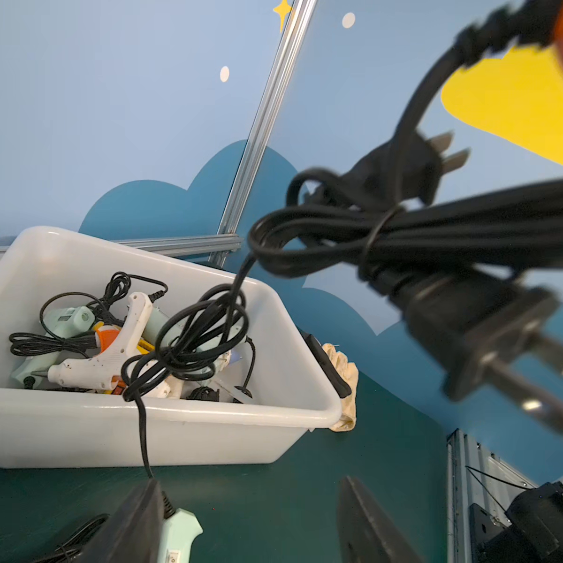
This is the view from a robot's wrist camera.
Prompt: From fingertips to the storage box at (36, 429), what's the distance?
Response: 23.0 cm

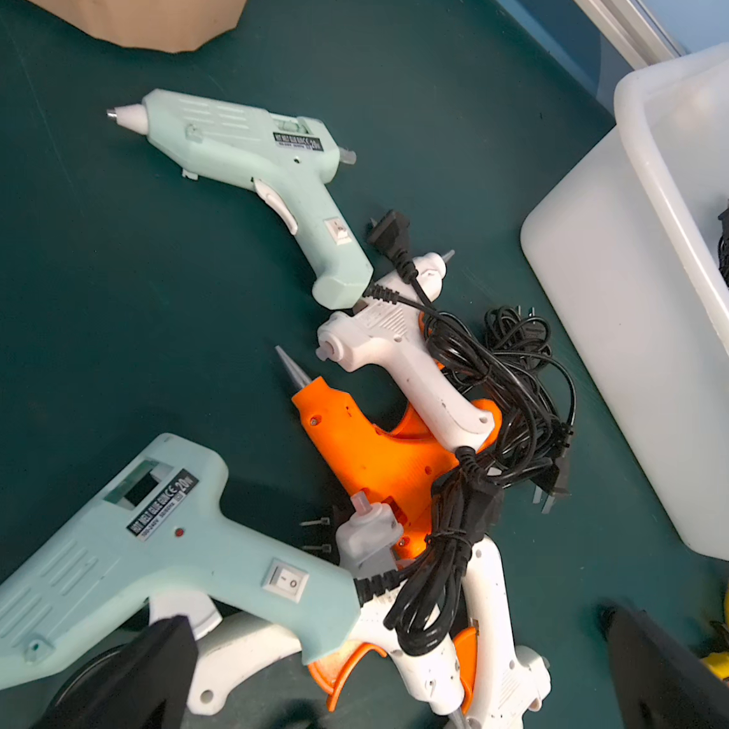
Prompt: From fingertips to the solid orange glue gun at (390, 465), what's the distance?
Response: 12.5 cm

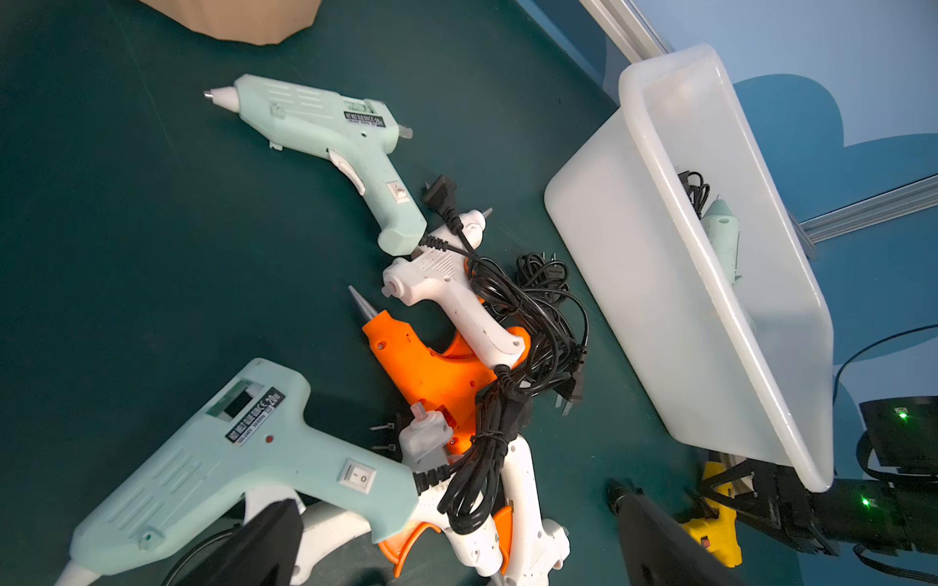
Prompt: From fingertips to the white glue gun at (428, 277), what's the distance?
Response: 14.4 cm

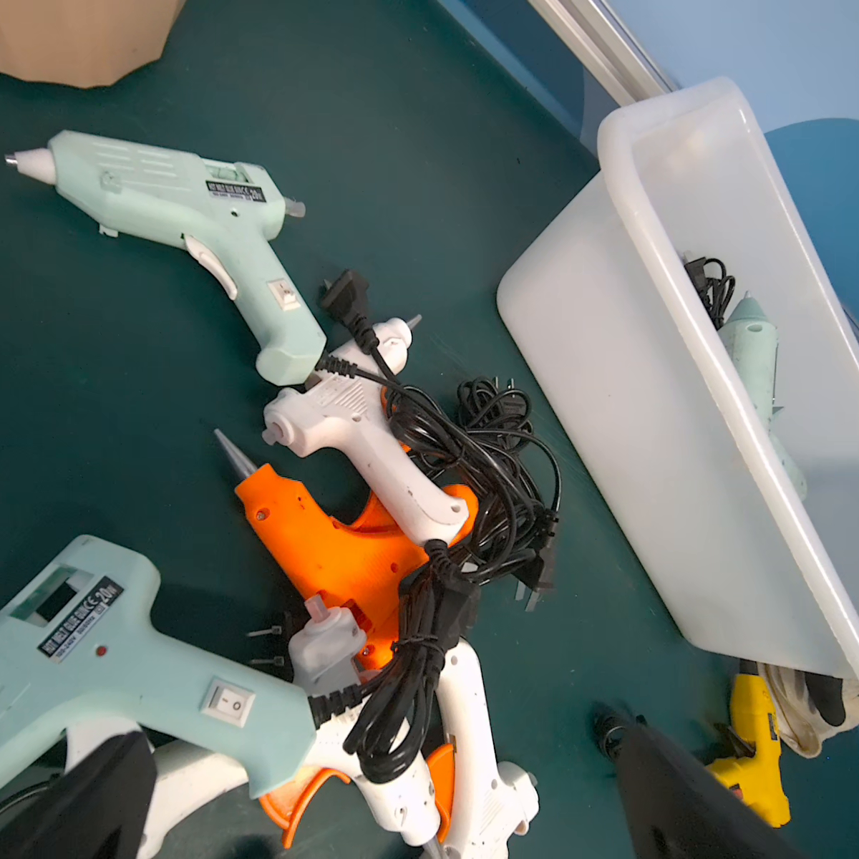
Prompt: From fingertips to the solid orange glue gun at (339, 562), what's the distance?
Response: 12.0 cm

